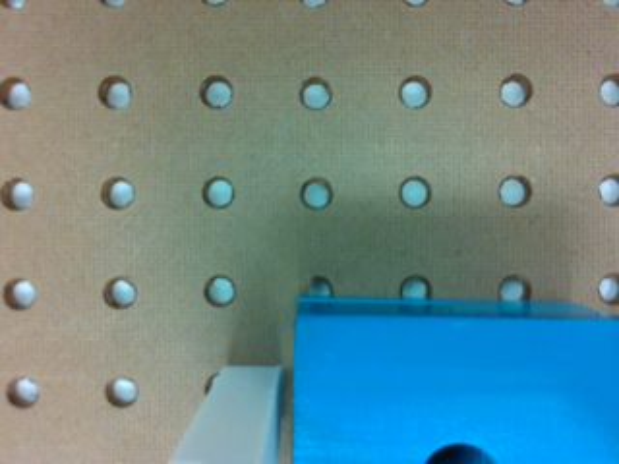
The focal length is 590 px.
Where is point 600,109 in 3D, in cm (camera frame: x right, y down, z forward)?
(7.2, -3.0, 14.9)

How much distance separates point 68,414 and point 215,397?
4.6 centimetres

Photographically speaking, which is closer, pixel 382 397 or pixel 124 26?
pixel 382 397

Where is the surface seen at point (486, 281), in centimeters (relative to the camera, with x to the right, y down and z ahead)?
(4.4, 1.3, 15.0)

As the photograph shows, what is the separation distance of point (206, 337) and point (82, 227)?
4.1cm

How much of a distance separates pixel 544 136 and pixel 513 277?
3.6 cm

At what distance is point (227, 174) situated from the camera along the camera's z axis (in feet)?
0.485

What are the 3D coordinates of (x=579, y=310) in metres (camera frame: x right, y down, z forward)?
(0.061, 0.018, 0.137)

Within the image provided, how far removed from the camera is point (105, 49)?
5.74 inches

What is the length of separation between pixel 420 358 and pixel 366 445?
0.021m

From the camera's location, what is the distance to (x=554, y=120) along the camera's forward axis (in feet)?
0.489

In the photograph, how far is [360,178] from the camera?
0.487ft

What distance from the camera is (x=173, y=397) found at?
0.492 feet

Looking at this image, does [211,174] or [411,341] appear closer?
[411,341]

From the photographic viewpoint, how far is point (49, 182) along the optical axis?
14.7cm

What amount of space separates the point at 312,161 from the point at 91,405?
8.2 cm

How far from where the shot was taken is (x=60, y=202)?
14.7 cm

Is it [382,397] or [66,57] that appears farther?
[66,57]

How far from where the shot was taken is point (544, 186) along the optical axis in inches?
5.89

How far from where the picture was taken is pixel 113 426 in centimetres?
15.0
